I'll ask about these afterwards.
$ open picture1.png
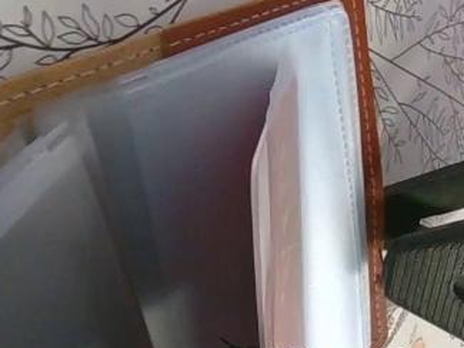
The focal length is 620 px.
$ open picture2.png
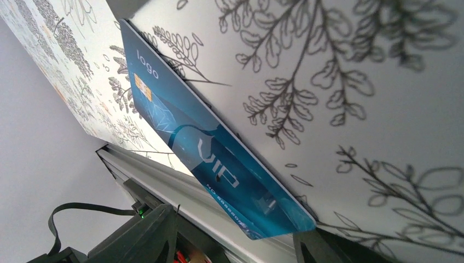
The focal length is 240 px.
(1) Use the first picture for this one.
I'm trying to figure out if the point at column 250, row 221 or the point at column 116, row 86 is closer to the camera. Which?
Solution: point at column 116, row 86
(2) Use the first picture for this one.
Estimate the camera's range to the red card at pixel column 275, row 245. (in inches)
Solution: 5.0
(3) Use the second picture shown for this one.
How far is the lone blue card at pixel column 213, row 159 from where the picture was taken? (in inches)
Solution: 3.3
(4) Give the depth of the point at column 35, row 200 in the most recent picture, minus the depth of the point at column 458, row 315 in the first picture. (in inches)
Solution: 10.2
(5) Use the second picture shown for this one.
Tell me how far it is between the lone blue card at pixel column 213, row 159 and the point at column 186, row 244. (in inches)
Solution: 4.3
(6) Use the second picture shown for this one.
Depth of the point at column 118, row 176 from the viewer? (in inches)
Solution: 15.8
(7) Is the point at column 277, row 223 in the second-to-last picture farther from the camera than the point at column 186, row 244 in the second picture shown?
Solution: no
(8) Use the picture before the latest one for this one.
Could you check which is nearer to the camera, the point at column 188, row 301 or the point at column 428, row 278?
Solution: point at column 188, row 301
